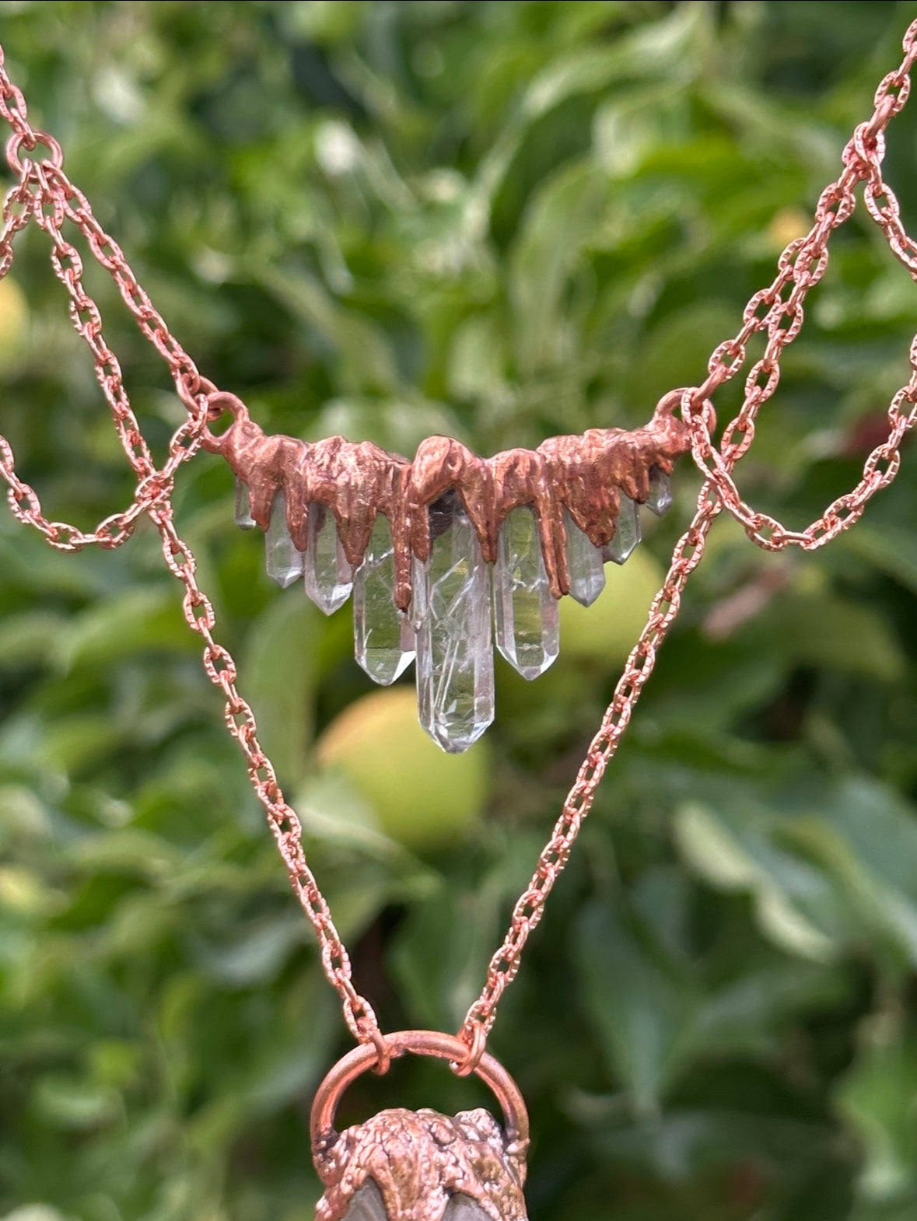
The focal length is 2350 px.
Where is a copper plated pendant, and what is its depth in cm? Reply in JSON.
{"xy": [452, 473], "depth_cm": 25.5}
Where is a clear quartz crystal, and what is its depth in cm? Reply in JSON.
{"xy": [453, 631], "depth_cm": 26.4}
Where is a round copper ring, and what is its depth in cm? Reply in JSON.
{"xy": [415, 1047], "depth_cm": 25.8}
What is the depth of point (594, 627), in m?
0.395
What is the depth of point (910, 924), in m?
0.386
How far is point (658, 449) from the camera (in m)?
0.257
